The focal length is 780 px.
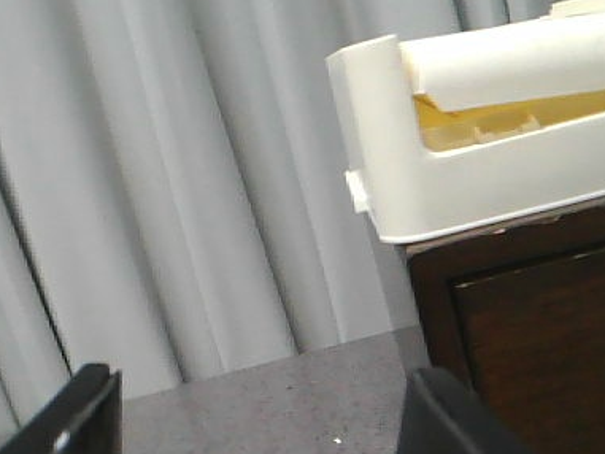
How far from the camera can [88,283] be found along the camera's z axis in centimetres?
81.0

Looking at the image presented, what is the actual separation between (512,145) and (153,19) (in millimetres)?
558

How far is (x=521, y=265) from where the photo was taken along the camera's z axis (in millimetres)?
272

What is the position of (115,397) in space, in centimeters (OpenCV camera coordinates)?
(-2.6, 2.4, 10.8)

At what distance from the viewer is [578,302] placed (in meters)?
0.273

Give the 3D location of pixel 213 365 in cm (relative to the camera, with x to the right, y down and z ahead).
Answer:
(-9.6, 14.9, 84.2)

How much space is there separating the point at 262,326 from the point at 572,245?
58.0cm

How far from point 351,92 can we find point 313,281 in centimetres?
55.6

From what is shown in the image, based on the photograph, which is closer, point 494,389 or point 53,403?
point 53,403

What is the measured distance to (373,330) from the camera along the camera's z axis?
829 mm

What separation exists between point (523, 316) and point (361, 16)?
0.589 meters

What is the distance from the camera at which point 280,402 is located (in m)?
0.722

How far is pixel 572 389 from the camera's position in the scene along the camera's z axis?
0.919ft

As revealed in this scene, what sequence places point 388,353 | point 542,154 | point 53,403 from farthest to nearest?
point 388,353, point 542,154, point 53,403

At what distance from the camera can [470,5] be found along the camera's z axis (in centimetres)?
80.2

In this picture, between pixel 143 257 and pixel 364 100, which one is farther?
pixel 143 257

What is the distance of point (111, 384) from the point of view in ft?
0.346

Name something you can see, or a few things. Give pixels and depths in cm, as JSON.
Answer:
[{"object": "cabinet", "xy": [578, 357], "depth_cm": 27.8}, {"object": "cream tray", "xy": [515, 134], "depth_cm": 27.7}]
